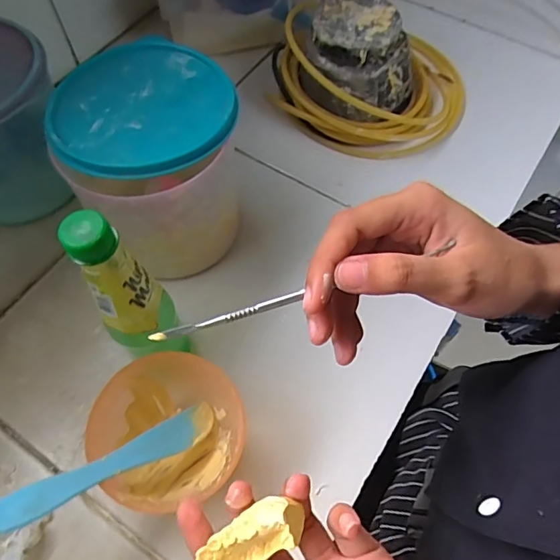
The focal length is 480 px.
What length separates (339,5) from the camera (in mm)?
562

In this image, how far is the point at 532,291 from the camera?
0.236 m

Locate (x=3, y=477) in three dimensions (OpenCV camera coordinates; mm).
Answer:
(-247, 177, 425)

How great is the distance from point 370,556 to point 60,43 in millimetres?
681

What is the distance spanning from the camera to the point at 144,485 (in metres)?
0.396

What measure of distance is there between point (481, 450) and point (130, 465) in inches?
9.86

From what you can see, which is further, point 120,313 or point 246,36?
point 246,36

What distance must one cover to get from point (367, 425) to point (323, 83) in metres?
0.369

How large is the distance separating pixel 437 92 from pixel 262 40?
0.257 m

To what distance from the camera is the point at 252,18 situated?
2.155 ft

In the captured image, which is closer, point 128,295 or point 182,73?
point 128,295

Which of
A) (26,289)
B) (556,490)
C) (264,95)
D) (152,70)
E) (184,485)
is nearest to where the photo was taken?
(556,490)

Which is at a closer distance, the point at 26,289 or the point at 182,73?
the point at 182,73

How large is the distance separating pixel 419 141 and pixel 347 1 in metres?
0.183

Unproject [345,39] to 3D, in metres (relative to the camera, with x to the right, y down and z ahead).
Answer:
(0.074, -0.271, 0.536)

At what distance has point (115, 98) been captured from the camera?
425mm

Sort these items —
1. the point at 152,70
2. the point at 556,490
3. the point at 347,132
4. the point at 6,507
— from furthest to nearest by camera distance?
1. the point at 347,132
2. the point at 152,70
3. the point at 6,507
4. the point at 556,490

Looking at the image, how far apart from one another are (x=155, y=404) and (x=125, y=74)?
1.000 ft

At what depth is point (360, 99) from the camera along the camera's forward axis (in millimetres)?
551

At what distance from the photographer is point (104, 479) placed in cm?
34.7

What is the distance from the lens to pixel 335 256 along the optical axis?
0.215m

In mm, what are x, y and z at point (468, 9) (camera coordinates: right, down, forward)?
(282, -404, 711)

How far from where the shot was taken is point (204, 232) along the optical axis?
46.8cm
